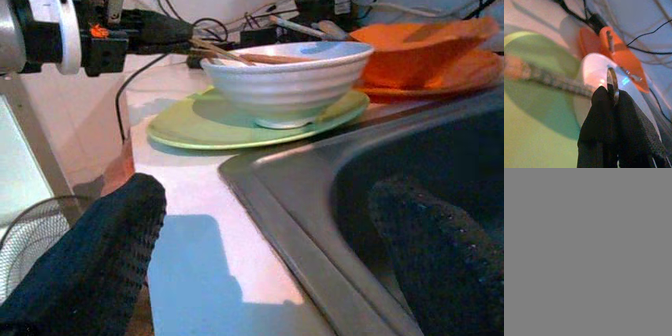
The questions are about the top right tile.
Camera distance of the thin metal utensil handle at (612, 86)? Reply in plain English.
The camera is 85 mm from the thin metal utensil handle at (612, 86).
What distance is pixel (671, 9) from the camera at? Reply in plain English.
That's 414 mm.
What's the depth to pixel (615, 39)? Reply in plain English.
It's roughly 401 mm from the lens.
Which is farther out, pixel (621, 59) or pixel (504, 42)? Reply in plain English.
Pixel (621, 59) lies farther out.
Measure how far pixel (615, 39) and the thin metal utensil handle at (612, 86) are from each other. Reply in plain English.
Estimated: 346 mm.
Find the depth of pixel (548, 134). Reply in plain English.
Approximately 166 mm.
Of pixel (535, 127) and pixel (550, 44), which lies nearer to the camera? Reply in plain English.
That would be pixel (535, 127).
